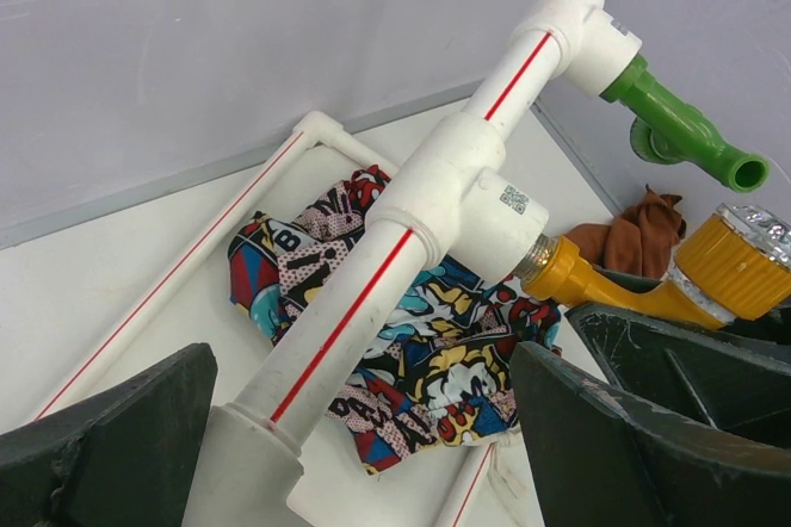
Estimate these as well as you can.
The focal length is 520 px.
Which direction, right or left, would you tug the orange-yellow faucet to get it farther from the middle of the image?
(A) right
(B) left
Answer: A
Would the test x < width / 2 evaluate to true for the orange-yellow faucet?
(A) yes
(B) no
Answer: B
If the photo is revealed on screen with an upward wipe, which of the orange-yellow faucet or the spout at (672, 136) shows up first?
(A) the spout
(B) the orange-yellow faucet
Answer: B
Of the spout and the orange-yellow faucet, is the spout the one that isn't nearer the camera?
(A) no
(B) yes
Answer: B
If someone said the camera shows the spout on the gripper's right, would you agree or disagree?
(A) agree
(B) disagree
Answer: A
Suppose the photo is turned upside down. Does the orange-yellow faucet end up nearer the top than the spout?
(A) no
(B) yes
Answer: B
